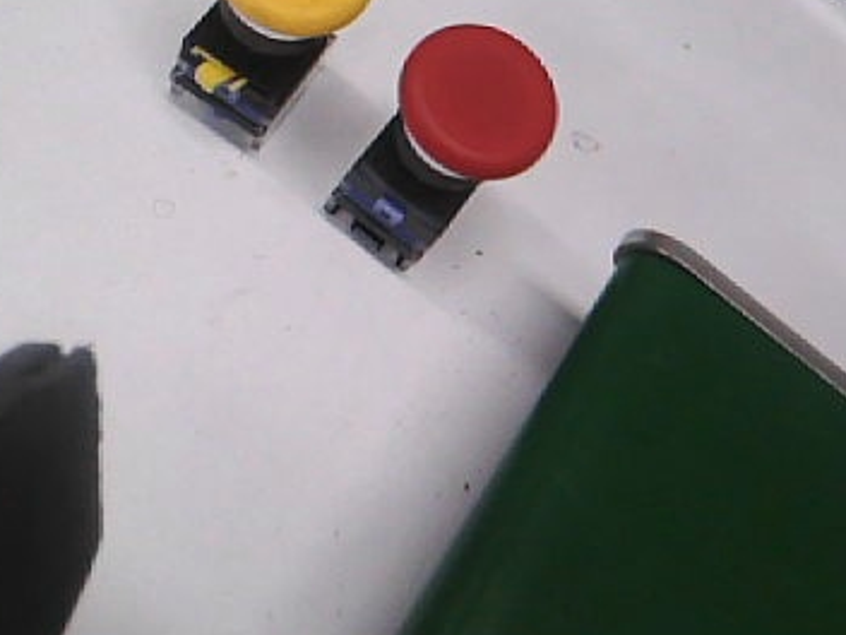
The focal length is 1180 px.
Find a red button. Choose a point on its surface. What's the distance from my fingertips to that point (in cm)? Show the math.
Where the fingertips would meet: at (500, 488), depth ≈ 11.6 cm
Red button: at (479, 92), depth ≈ 27.1 cm
Forward = object depth − fingertip depth = 27.1 − 11.6 = 15.5 cm
Right of the fingertips ≈ -0.5 cm
Down from the fingertips ≈ -4.6 cm
Straight-line distance = √(forward² + right² + down²) = √(15.5² + (-0.5)² + (-4.6)²) = 16.2 cm
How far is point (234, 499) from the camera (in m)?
0.286
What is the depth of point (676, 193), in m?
0.362
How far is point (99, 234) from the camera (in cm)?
29.9
